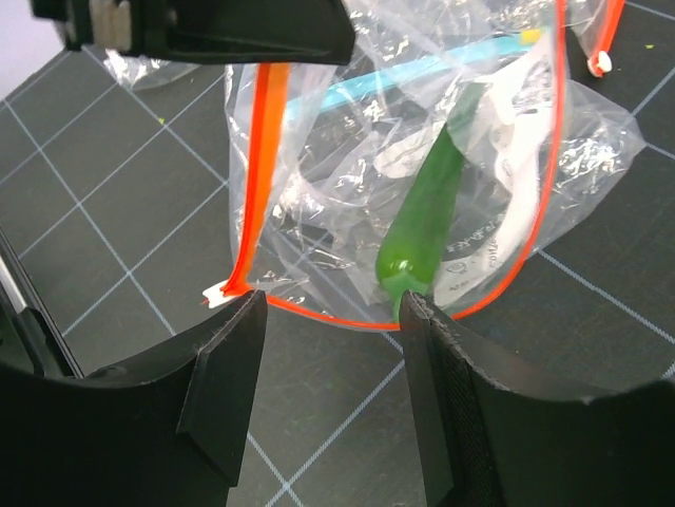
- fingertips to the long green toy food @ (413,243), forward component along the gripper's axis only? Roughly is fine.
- approx. 5 cm
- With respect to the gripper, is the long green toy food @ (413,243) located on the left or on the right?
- right
